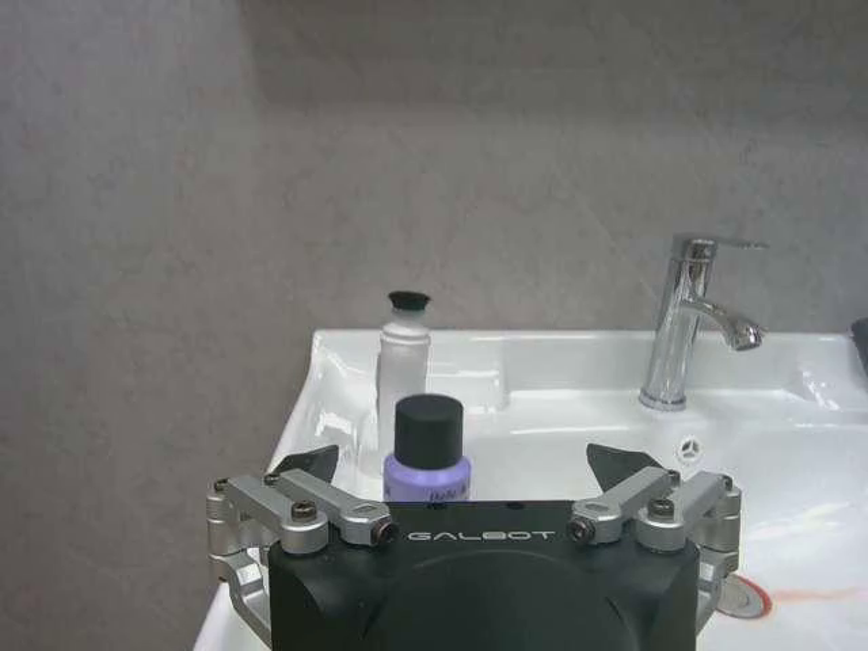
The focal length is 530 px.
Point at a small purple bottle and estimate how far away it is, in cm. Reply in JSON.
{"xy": [426, 468], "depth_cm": 25.0}
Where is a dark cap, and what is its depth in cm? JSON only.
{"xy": [429, 419], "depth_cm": 24.6}
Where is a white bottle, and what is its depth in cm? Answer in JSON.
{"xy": [404, 339], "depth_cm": 39.4}
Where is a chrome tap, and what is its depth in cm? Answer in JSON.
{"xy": [682, 305], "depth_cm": 54.3}
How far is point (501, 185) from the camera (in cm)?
57.9
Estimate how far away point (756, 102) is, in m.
0.584
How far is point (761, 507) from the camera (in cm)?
53.6
